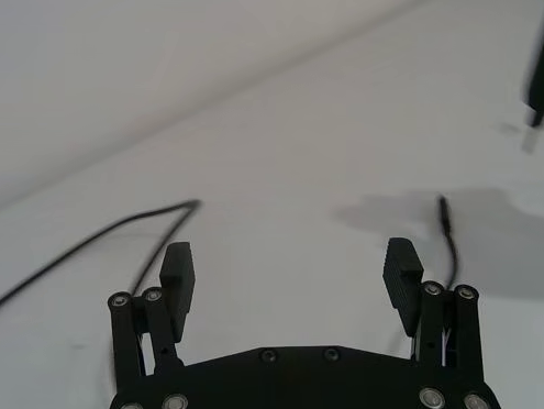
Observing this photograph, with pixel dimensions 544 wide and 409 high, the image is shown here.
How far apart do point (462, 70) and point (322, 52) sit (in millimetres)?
196

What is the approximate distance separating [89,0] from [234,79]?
19.1 centimetres

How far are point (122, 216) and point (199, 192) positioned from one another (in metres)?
0.08

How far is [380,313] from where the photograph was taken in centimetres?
28.0

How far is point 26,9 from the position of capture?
0.37 metres

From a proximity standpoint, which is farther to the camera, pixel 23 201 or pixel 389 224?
pixel 23 201

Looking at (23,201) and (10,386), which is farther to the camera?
(23,201)

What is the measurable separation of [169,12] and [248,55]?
11.9cm

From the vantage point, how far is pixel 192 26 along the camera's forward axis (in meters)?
0.47

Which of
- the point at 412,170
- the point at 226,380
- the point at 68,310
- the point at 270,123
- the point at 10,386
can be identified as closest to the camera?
the point at 226,380

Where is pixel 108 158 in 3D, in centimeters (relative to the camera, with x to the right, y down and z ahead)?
(-18.6, -5.2, 49.8)

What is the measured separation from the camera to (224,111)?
58.0cm

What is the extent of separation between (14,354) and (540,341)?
0.35 m

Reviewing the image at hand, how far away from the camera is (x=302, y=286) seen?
1.029 feet

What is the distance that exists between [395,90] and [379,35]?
0.689 feet

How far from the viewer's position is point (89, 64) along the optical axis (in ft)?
1.39

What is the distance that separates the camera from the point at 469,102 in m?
0.49

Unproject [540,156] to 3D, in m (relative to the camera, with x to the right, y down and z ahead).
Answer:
(0.237, -0.042, 0.381)

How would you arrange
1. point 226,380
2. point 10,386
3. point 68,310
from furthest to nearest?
point 68,310
point 10,386
point 226,380

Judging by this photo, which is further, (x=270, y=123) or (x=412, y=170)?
(x=270, y=123)

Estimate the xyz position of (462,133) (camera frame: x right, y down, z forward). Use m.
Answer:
(0.191, -0.071, 0.437)

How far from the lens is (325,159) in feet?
1.47

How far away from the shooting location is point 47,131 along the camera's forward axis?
1.407 feet
